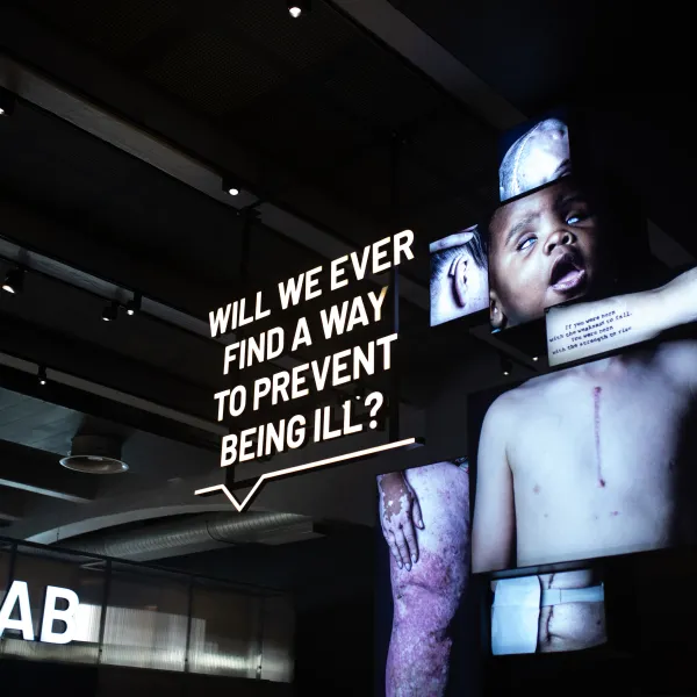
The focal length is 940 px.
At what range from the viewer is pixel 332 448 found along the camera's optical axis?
34.7ft

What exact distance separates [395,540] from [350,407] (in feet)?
8.95

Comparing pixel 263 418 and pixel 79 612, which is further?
pixel 79 612

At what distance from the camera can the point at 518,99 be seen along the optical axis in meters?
5.80

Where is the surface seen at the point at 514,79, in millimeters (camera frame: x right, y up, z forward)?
(986, 1602, 5578)

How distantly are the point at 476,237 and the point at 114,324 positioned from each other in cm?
413

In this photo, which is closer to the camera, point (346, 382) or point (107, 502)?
point (346, 382)

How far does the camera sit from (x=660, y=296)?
5215mm

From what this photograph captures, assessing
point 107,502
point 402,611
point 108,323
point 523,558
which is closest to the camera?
point 523,558

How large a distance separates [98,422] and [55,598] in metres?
2.18

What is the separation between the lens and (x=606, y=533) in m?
4.95

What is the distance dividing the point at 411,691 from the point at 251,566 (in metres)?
6.76

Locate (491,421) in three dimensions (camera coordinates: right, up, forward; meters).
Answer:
(0.88, -0.44, 5.73)

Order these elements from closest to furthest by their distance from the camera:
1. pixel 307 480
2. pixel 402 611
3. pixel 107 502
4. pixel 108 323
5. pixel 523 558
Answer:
1. pixel 523 558
2. pixel 402 611
3. pixel 108 323
4. pixel 307 480
5. pixel 107 502

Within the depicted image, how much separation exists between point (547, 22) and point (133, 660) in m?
7.69

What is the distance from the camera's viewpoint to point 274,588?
12281mm

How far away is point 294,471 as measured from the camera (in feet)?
17.8

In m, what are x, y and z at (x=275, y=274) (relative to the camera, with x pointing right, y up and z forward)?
(-0.63, 0.64, 8.17)

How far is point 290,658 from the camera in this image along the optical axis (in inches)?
456

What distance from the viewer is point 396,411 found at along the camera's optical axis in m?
5.30

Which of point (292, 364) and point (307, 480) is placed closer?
point (292, 364)

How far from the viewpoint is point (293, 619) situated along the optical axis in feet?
38.4

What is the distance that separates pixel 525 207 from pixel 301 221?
186cm
